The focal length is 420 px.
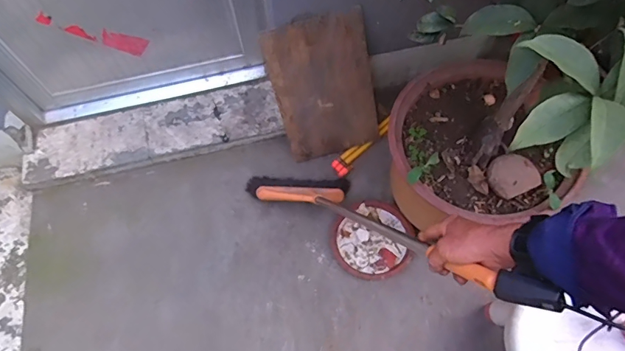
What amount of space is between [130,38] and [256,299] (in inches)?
34.27

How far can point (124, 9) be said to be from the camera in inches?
48.30

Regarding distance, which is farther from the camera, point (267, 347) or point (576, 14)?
point (267, 347)

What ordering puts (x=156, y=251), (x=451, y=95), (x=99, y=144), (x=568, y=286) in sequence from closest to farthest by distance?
(x=568, y=286) < (x=451, y=95) < (x=156, y=251) < (x=99, y=144)

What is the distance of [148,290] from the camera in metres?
1.228

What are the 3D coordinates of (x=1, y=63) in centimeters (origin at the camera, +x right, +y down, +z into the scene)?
(-91.1, -32.7, 124.3)

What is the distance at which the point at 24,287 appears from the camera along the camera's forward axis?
1.274 metres

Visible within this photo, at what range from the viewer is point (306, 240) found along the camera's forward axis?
1.308 meters

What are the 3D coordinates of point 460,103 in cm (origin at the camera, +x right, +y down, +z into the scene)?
(40.3, -19.6, 115.9)

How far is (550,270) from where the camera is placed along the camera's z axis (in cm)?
45.4

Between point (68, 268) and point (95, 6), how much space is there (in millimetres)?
773

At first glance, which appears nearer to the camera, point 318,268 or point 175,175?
point 318,268

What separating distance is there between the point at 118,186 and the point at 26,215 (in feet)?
0.975

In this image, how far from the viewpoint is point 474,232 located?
544 millimetres

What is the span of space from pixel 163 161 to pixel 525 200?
1097mm

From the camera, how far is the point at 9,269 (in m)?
1.290

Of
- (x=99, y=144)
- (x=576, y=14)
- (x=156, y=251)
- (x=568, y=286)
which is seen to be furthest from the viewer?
(x=99, y=144)

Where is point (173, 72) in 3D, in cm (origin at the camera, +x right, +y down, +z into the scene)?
(-47.7, -35.3, 145.8)

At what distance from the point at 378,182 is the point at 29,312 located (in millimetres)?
1118

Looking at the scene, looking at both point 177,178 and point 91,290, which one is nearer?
point 91,290

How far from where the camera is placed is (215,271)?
126.7 cm

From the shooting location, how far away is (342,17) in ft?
3.849

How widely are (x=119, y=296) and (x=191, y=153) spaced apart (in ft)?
1.630
